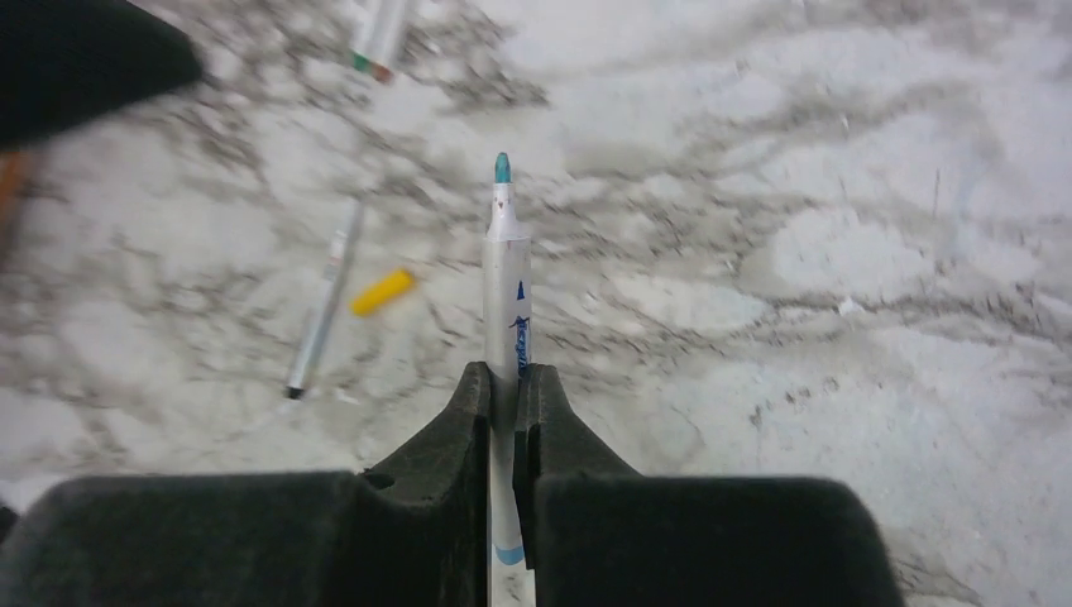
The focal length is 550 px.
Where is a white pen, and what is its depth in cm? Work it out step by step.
Position in the image: (507, 266)
Edge pixels: (486, 359), (530, 359)
Span in the image = 530 - 486 = 44 px
True span: about 1.1 cm
Depth = focal length * true span / span in the image = 550 * 1.1 / 44 = 13.8 cm
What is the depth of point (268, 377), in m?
0.344
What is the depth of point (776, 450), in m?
0.252
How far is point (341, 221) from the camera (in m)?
0.344
